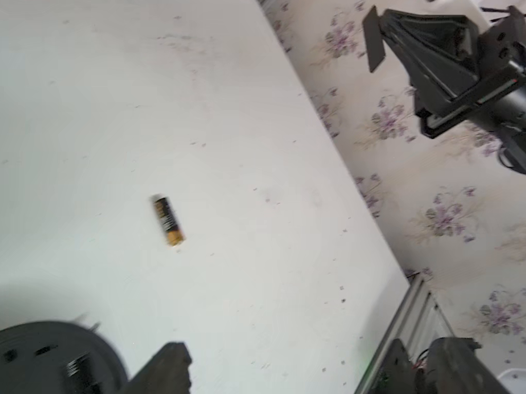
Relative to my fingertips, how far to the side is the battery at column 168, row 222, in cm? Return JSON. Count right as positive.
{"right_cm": -16}
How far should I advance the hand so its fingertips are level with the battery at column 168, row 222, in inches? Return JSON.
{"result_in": 9}
